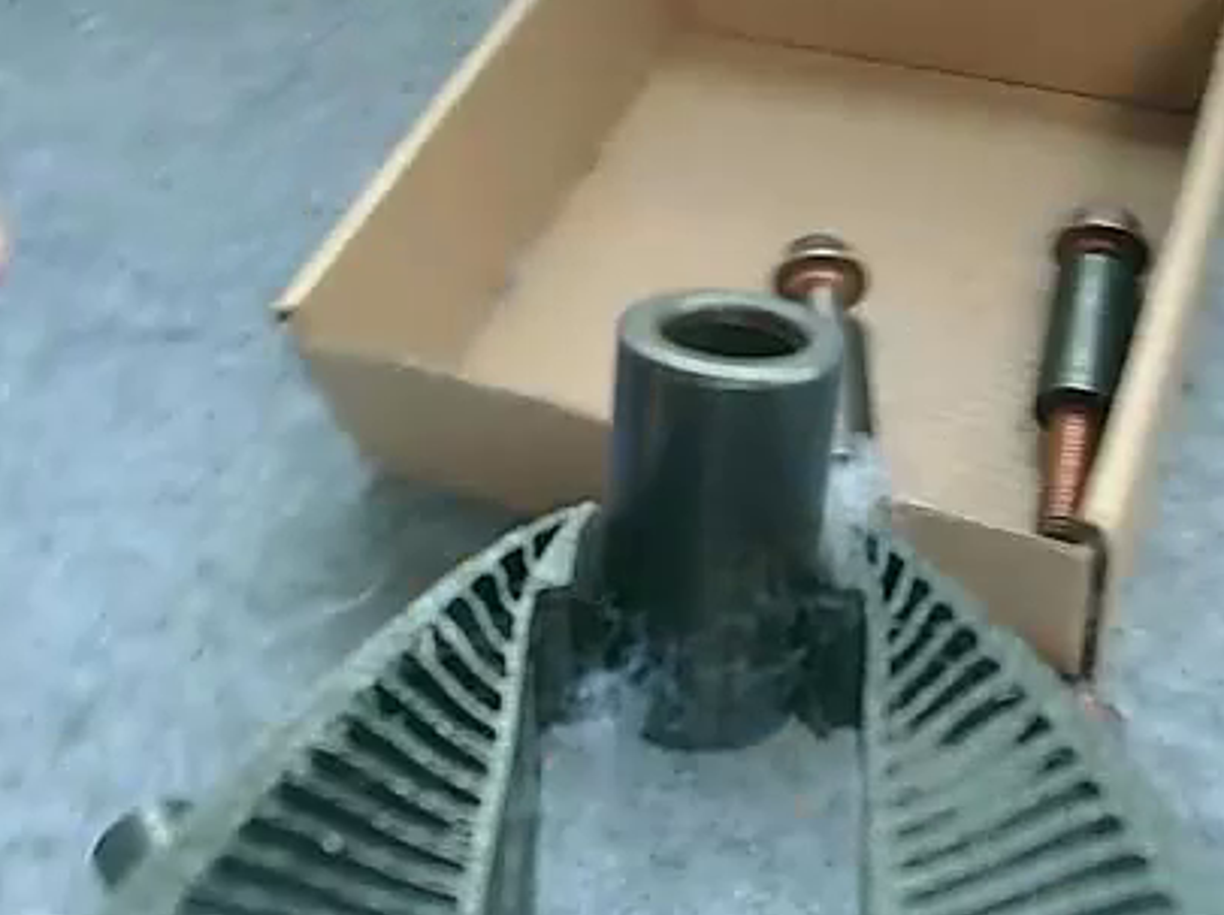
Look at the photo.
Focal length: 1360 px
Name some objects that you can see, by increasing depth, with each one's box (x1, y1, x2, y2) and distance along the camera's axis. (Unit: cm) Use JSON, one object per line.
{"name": "copper bolt", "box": [1034, 208, 1148, 538], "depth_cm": 27.1}
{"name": "copper bolt", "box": [774, 233, 876, 456], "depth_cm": 27.8}

